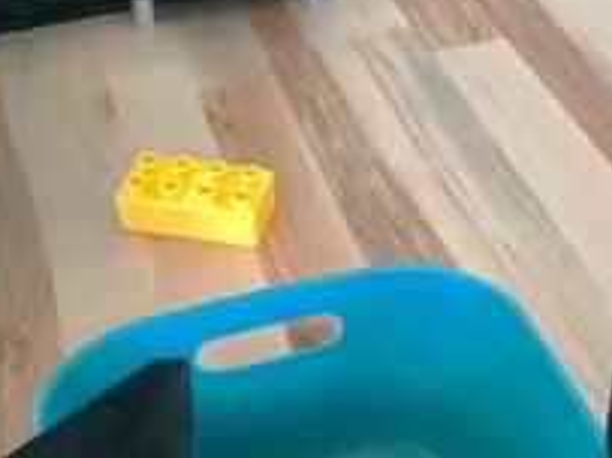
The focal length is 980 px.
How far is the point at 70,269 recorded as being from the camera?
0.43 meters

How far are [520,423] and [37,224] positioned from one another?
0.826ft

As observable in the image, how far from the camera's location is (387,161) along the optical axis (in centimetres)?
47.2

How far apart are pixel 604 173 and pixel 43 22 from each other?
0.33m

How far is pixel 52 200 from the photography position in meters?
0.46

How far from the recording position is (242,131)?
49.6 cm

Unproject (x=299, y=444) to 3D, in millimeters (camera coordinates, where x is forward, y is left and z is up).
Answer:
(332, 2, -74)

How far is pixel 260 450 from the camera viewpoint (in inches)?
12.95

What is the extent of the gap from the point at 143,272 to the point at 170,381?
32.9cm

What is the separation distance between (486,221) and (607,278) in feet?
0.20

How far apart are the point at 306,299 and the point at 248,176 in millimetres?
143

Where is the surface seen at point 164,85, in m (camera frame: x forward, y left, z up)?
(0.528, 0.077, 0.077)

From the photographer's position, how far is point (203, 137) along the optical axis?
0.49 meters

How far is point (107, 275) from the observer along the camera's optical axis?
0.42m

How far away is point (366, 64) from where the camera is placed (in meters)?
0.54

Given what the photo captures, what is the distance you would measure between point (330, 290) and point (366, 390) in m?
0.04

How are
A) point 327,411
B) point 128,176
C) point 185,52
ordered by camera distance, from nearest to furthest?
point 327,411 → point 128,176 → point 185,52

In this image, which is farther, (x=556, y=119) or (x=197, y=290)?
(x=556, y=119)

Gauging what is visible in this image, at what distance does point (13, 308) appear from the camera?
1.342 ft

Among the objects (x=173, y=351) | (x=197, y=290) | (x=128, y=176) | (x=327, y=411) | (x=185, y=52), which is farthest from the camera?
(x=185, y=52)

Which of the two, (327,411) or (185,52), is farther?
(185,52)

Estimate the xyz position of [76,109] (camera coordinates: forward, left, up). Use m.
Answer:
(0.515, 0.121, 0.063)

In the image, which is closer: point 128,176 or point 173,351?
point 173,351
